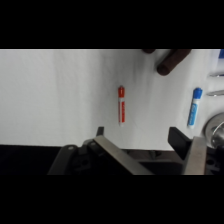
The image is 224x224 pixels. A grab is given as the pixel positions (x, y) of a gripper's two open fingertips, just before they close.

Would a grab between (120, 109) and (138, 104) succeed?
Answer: No

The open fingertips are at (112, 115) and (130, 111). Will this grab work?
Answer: Yes

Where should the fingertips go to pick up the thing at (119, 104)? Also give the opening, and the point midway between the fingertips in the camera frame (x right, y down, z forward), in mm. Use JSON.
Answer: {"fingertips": [[113, 108], [130, 106]], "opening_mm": 52, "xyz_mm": [27, -18, 367]}

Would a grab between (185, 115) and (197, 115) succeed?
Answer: Yes

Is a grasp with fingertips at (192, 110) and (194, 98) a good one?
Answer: No

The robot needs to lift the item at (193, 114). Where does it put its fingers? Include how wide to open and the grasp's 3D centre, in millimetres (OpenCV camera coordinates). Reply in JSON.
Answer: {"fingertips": [[187, 108], [198, 108]], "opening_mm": 35, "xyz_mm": [242, -14, 363]}

